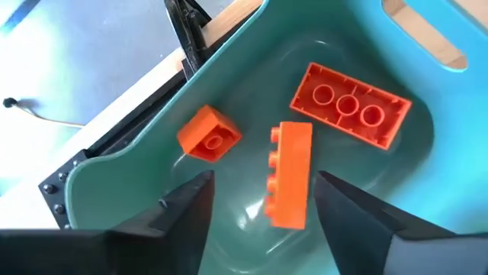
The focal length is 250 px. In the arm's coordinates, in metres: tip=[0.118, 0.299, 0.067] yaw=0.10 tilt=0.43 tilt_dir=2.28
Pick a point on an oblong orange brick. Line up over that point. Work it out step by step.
Oblong orange brick: pixel (290, 175)
Going straight down, the gripper lands at: (282, 170)
Gap right in the picture ≈ 0.006 m
Gap up in the picture ≈ -0.004 m
Picture right, in the arm's axes = (cos(yaw), sin(yaw)) = (cos(0.10), sin(0.10)) = (0.995, 0.100)
Picture up, in the arm's axes = (-sin(yaw), cos(yaw)) = (-0.100, 0.995)
Move = gap right × picture right + gap up × picture up = 0.006 × (0.995, 0.100) + (-0.004) × (-0.100, 0.995) = (0.006, -0.003) m
Goal = tip + move = (0.118, 0.299) + (0.006, -0.003) = (0.124, 0.296) m
Length of the move = √(0.006² + (-0.003)²) = 0.007 m
Lined up already (within 0.02 m)? 0.007 < 0.02, so yes
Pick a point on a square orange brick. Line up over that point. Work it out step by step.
Square orange brick: pixel (209, 134)
Going straight down, the gripper lands at: (282, 170)
Gap right in the picture ≈ -0.052 m
Gap up in the picture ≈ 0.023 m
Picture right, in the arm's axes = (cos(yaw), sin(yaw)) = (cos(0.10), sin(0.10)) = (0.995, 0.100)
Picture up, in the arm's axes = (-sin(yaw), cos(yaw)) = (-0.100, 0.995)
Move = gap right × picture right + gap up × picture up = -0.052 × (0.995, 0.100) + 0.023 × (-0.100, 0.995) = (-0.054, 0.018) m
Goal = tip + move = (0.118, 0.299) + (-0.054, 0.018) = (0.064, 0.317) m
Length of the move = √((-0.054)² + 0.018²) = 0.057 m
Lined up already (within 0.02 m)? 0.057 ≥ 0.02, so no
